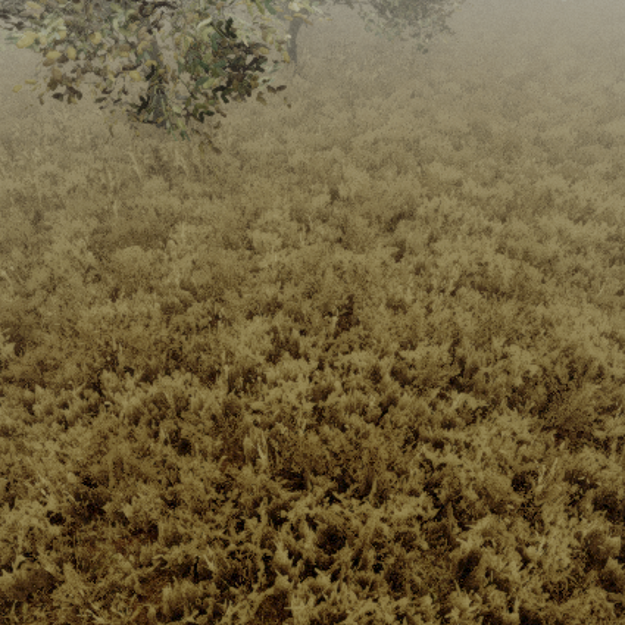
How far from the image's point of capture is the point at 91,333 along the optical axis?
4.76m

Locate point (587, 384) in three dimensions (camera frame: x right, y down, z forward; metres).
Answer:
(2.52, 0.67, 4.40)

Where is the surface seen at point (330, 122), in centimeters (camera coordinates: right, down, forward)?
(39, -439, 1111)

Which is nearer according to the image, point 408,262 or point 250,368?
point 250,368

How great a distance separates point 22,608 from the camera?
3311 millimetres

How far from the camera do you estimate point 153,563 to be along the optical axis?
343cm

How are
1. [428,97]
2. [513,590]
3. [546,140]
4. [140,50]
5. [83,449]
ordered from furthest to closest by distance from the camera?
1. [428,97]
2. [546,140]
3. [140,50]
4. [83,449]
5. [513,590]

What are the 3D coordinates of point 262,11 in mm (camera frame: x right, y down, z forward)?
(-564, -3334, 5319)

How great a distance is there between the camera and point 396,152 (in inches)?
357

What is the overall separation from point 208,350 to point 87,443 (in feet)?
5.02

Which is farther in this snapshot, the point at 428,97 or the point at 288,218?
the point at 428,97

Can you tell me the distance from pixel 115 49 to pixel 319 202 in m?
3.36

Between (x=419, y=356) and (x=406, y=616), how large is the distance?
2.37 meters

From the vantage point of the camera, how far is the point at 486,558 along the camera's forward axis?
3453 mm

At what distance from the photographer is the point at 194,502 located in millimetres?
3700

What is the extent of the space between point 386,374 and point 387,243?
283cm

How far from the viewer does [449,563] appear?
3664 millimetres

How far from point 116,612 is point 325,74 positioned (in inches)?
550

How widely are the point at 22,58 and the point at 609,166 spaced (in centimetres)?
1775

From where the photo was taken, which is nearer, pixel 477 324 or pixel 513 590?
pixel 513 590

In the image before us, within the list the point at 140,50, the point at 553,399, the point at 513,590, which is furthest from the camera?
the point at 140,50

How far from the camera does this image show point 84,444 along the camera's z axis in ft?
12.1

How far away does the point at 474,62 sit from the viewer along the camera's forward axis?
15.9 m
